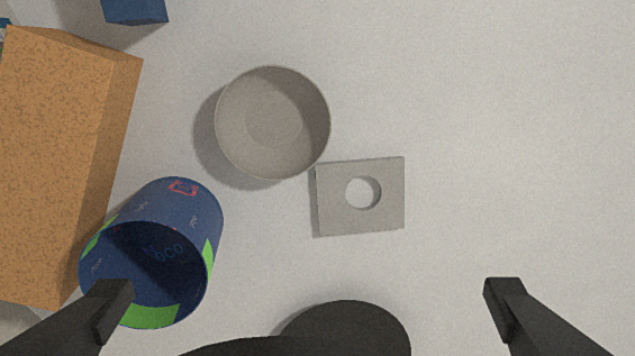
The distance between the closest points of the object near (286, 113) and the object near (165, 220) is 4.3 cm.
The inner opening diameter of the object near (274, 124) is 9.9 cm.
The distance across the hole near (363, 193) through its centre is 3.7 cm.
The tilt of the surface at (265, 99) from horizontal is 0°.
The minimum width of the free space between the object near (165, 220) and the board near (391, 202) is 9.3 cm.
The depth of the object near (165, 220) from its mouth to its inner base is 11.0 cm.
